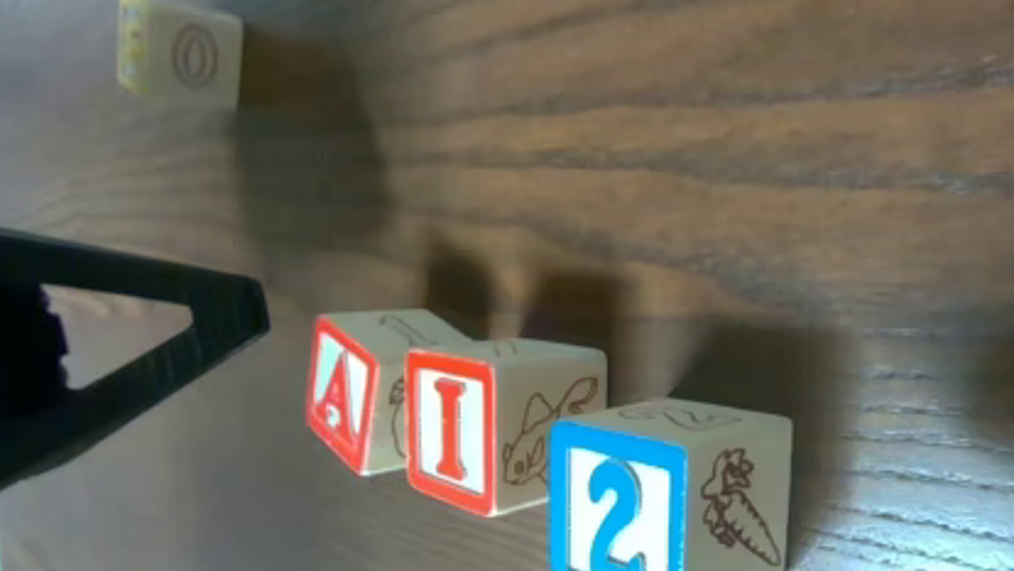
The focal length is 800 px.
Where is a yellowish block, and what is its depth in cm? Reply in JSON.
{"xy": [182, 47], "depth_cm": 26.1}
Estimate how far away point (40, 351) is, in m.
0.199
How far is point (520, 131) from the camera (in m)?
0.178
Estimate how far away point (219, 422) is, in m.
0.320
